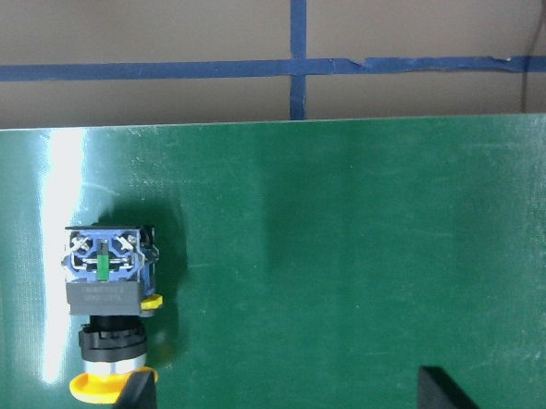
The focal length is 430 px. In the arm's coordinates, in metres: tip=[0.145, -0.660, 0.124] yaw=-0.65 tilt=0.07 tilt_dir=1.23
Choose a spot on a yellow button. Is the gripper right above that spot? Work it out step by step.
Yellow button: pixel (105, 304)
Where the gripper would land: (278, 333)
Gap right in the picture ≈ -0.079 m
Gap up in the picture ≈ 0.019 m
Picture right, in the arm's axes = (cos(yaw), sin(yaw)) = (cos(-0.65), sin(-0.65)) = (0.796, -0.605)
Picture up, in the arm's axes = (-sin(yaw), cos(yaw)) = (0.605, 0.796)
Move = gap right × picture right + gap up × picture up = -0.079 × (0.796, -0.605) + 0.019 × (0.605, 0.796) = (-0.051, 0.063) m
Goal = tip + move = (0.145, -0.660) + (-0.051, 0.063) = (0.094, -0.597) m
Distance to move = √((-0.051)² + 0.063²) = 0.081 m
Lined up (within 0.02 m)? 0.081 ≥ 0.02, so no
